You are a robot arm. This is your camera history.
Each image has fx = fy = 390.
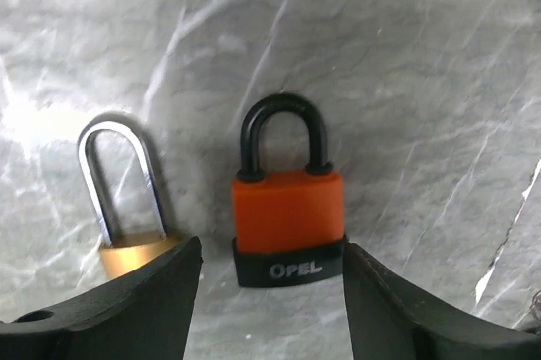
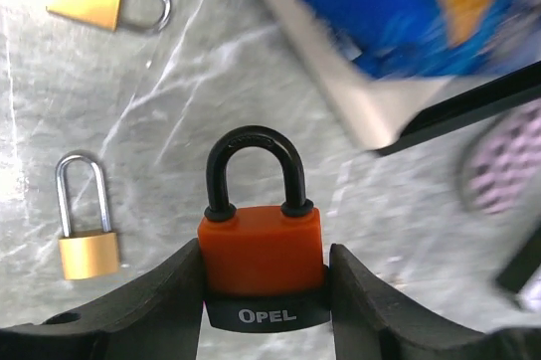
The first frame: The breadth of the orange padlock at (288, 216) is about 1.6 in.
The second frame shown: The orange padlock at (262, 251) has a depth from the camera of 5.0 in.
